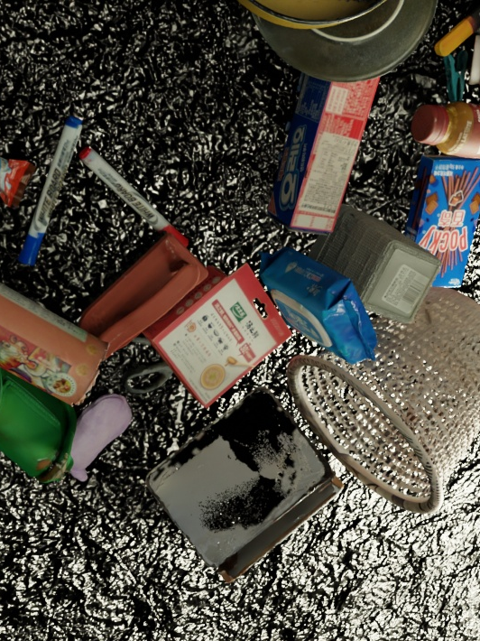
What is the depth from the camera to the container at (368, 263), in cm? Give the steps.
Edges: (319, 237), (418, 308)
True size across the line of sight ≈ 13.2 cm
Apparent size = √((418 - 319)² + (308 - 237)²) = 122 px
Focal length ≈ 830 px
Distance from the camera = focal length · true size / apparent size = 830 · 13.2 / 122 = 89.8 cm
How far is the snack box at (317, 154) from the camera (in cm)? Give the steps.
Edges: (339, 82), (300, 230)
True size across the line of sight ≈ 15.5 cm
Apparent size = √((339 - 300)² + (230 - 82)²) = 153 px
Distance from the camera = focal length · true size / apparent size = 830 · 15.5 / 153 = 84.1 cm
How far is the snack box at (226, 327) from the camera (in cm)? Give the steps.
Edges: (171, 369), (264, 289)
True size across the line of sight ≈ 13.1 cm
Apparent size = √((264 - 171)² + (369 - 289)²) = 123 px
Distance from the camera = focal length · true size / apparent size = 830 · 13.1 / 123 = 88.4 cm
